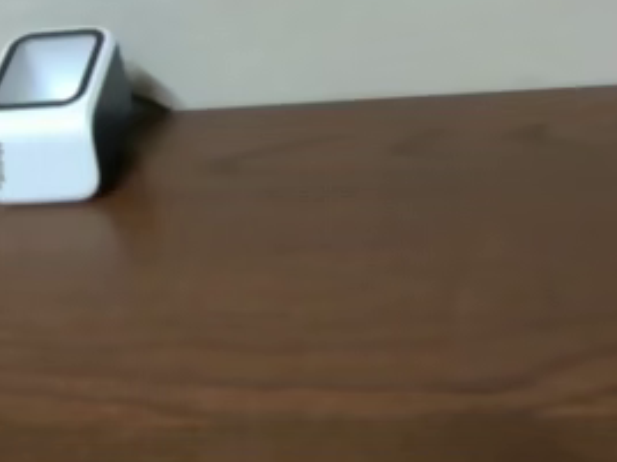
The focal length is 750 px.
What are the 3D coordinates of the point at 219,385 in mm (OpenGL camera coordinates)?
(-41, -71, -353)

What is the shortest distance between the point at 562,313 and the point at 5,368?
0.906ft

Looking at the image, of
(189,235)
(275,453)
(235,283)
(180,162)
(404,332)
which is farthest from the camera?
(180,162)

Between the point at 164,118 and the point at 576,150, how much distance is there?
32.2cm

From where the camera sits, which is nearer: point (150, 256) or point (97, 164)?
point (150, 256)

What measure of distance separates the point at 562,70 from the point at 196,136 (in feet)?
0.942

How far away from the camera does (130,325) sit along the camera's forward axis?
0.396m

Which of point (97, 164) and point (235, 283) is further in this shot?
point (97, 164)

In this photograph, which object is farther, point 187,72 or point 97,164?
point 187,72

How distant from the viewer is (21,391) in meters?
0.365

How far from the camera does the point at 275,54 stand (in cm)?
58.6

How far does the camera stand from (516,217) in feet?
1.425

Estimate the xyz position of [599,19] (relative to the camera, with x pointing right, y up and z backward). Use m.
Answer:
(0.218, 0.158, -0.540)

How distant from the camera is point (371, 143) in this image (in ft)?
1.745

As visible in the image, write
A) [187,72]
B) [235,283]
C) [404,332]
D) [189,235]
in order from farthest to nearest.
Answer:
[187,72] > [189,235] > [235,283] > [404,332]

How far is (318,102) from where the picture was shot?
599 mm

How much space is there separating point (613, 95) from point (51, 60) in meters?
0.412

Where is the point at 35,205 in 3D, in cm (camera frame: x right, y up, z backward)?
(-18.3, 1.8, -51.4)

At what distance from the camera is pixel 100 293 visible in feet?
1.385

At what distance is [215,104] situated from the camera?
2.023 feet

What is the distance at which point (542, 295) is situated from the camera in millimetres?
376

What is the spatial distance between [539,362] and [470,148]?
20.8 cm

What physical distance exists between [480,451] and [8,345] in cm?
24.4
